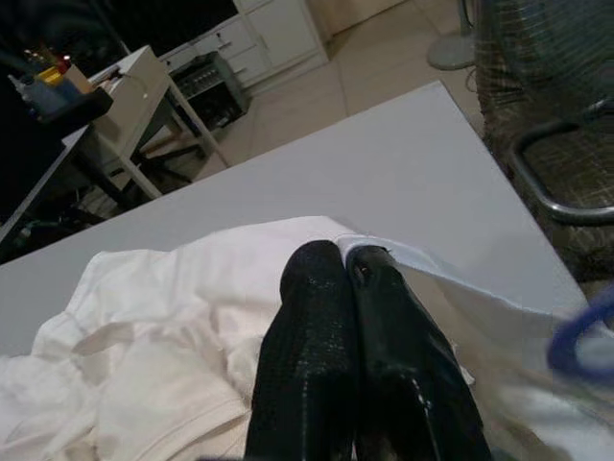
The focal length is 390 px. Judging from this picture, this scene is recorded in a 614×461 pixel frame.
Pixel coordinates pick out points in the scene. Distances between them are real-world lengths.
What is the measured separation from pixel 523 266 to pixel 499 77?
0.671 m

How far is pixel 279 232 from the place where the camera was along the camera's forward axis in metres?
0.310

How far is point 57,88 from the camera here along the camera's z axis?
0.967m

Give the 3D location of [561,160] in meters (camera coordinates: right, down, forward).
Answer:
(0.425, -0.120, 0.652)

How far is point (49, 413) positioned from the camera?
0.858 feet

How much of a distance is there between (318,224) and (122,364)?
165mm

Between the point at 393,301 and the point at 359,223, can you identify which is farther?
the point at 359,223

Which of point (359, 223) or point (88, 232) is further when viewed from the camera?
point (88, 232)

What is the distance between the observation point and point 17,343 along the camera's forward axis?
40.6cm

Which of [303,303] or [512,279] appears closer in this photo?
[303,303]

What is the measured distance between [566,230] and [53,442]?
0.665 metres

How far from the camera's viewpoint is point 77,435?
22.8cm

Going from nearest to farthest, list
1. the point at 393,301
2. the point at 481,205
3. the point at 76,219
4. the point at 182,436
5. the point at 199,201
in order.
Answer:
the point at 393,301, the point at 182,436, the point at 481,205, the point at 199,201, the point at 76,219

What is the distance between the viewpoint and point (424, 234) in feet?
0.905

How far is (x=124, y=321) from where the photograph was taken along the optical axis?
30.9 cm

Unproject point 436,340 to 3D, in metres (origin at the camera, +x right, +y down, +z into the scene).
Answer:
(0.020, 0.017, 0.062)

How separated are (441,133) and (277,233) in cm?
17.0

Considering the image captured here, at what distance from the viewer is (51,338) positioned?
1.105ft

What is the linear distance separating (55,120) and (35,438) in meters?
0.907

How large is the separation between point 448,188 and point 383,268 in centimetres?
23.8

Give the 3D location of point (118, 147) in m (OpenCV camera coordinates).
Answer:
(-0.496, -0.220, 1.013)

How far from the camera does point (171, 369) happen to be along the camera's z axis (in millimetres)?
231

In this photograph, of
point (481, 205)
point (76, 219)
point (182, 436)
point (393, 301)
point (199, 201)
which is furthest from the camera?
point (76, 219)
